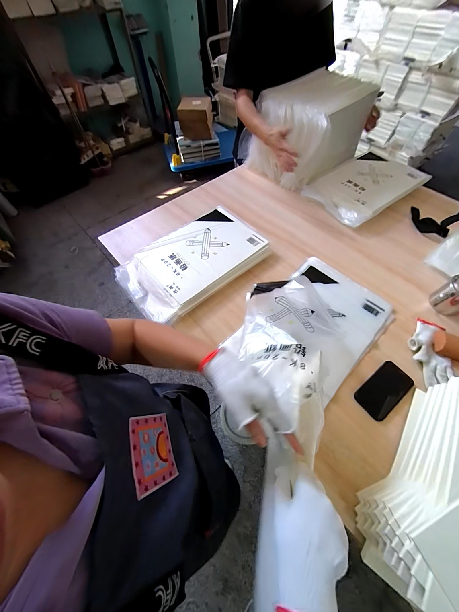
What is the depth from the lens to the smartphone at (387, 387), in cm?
55.7
